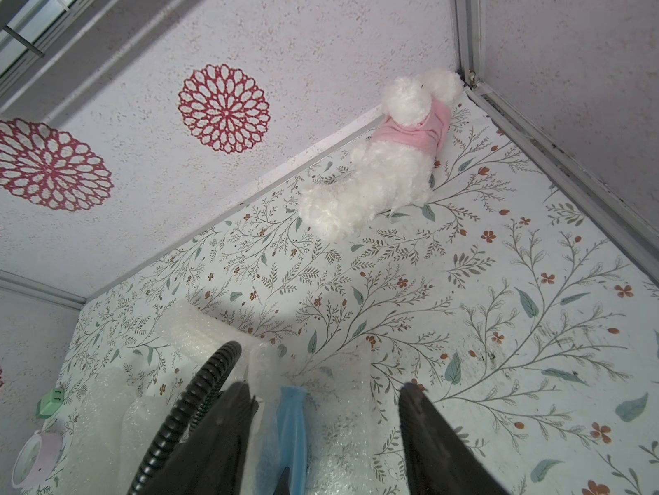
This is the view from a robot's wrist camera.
Input: Depth comparison between the spot at pixel x=302, y=282 and the spot at pixel x=451, y=227: which is farther? Format: JSON
Output: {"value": "spot at pixel x=302, y=282"}
Input: Let me check the distance from the spot at pixel x=533, y=36 to the spot at pixel x=645, y=465. Give it in mm. Format: JSON
Output: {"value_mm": 476}
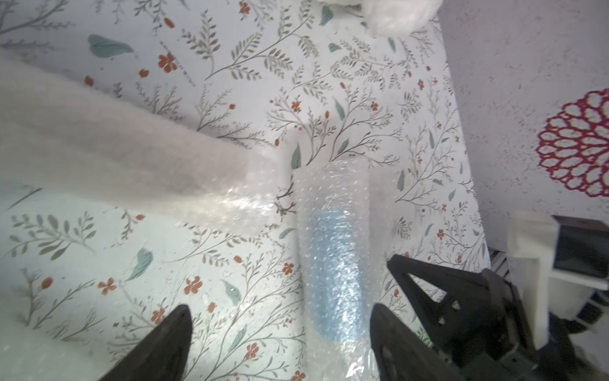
Input: Depth comparison between the spot at pixel x=85, y=29 and the spot at pixel x=505, y=111: which is farther? Format: JSON
Output: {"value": "spot at pixel x=505, y=111"}
Input: Let me check the distance from the spot at pixel x=236, y=176 to the spot at pixel x=272, y=82. Give it in mm. Format: JSON
Output: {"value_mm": 135}
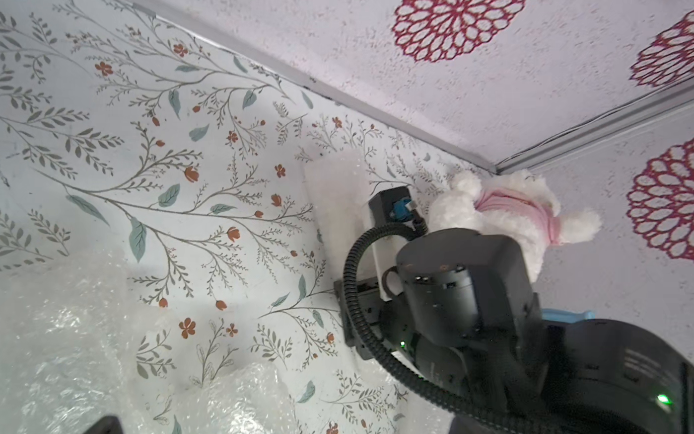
Input: Depth comparison between the spot at pixel x=646, y=257 and the spot at pixel x=487, y=60: which is farther? Format: JSON
Output: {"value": "spot at pixel x=646, y=257"}
Input: Let me check the distance from the spot at pixel x=363, y=126 to the spot at pixel x=655, y=52. Give it in mm. Format: JSON
Output: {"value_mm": 451}
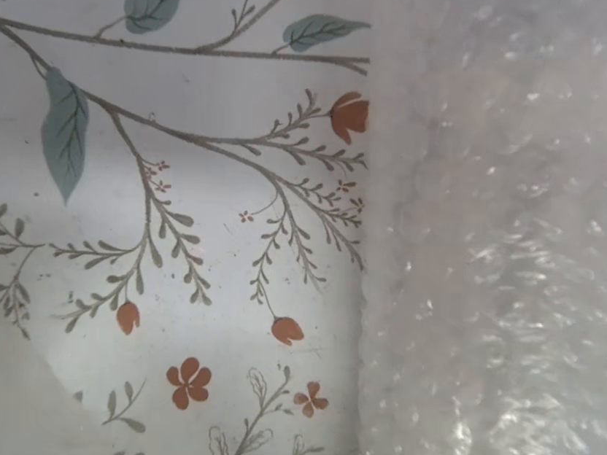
Input: Let me check the distance from the spot at pixel x=117, y=408 to the spot at pixel x=176, y=292. Give it in mm. Format: JSON
Output: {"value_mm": 43}
